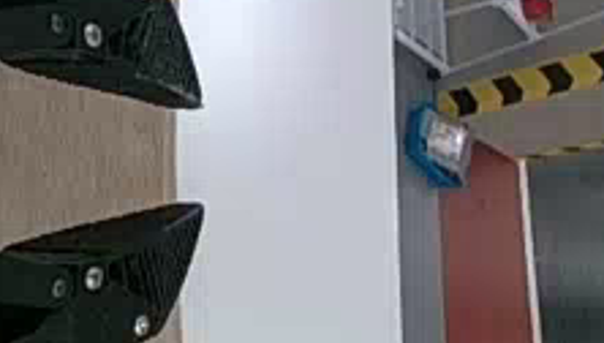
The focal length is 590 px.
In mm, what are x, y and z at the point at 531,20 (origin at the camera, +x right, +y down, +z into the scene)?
(782, -517, 1904)

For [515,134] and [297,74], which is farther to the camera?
[515,134]

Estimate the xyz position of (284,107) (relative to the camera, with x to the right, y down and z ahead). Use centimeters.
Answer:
(-1.1, -4.4, 41.4)

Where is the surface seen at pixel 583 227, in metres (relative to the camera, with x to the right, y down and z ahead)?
(1.879, 0.378, 3.715)

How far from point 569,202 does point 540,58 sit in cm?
189.7

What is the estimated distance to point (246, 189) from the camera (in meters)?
0.375

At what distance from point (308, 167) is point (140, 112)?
0.138 meters

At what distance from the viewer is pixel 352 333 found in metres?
0.422

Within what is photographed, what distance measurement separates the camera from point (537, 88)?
81.26 inches

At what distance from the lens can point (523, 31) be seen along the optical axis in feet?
6.818

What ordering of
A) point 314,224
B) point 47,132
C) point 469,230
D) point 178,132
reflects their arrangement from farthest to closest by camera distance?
point 469,230, point 314,224, point 178,132, point 47,132

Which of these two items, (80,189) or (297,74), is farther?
(297,74)

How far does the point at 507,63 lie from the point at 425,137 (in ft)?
1.420

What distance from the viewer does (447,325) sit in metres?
2.208

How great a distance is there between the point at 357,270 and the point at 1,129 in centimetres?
25.3

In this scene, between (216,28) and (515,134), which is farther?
(515,134)

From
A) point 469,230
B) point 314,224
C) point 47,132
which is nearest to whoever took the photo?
point 47,132

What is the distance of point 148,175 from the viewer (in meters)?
0.317

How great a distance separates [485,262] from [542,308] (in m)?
0.696

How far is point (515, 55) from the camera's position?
2.098m

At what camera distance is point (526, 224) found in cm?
296.4

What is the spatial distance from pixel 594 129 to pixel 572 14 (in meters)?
0.630

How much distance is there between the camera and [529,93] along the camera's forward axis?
6.863 ft
